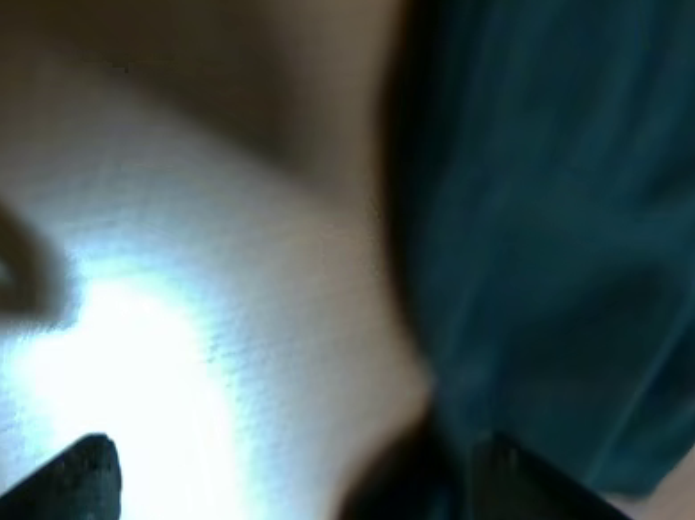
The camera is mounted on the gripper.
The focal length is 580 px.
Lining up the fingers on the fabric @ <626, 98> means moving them 4 inches right and 2 inches up.
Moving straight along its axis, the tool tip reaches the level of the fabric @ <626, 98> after 4 inches.
